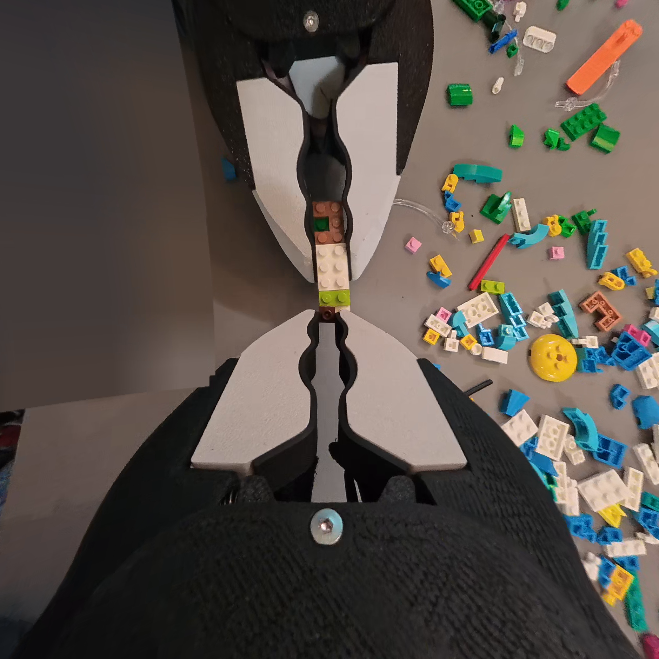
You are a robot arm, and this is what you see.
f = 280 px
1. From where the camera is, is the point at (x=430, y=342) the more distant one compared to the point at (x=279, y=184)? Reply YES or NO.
YES
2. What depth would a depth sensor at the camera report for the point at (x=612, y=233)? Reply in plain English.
0.205 m.
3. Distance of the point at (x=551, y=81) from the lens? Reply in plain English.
I'd say 0.220 m.
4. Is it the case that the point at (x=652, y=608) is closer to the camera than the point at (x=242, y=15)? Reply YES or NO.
NO
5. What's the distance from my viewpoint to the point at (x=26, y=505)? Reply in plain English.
0.160 m or so.
